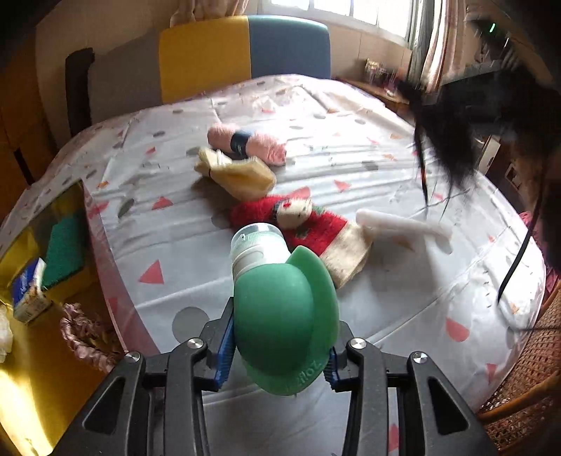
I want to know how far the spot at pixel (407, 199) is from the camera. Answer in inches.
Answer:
That's 10.3 in.
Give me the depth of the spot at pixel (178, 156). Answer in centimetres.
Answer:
It's about 29.4 cm away.
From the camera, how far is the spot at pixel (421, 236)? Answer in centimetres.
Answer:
I'd say 21.6 cm.
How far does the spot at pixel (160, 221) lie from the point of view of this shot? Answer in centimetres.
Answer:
Maybe 20.6 cm.
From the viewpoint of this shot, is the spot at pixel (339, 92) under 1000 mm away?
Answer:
yes
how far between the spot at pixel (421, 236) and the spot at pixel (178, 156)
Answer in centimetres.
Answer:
approx 36.0 cm
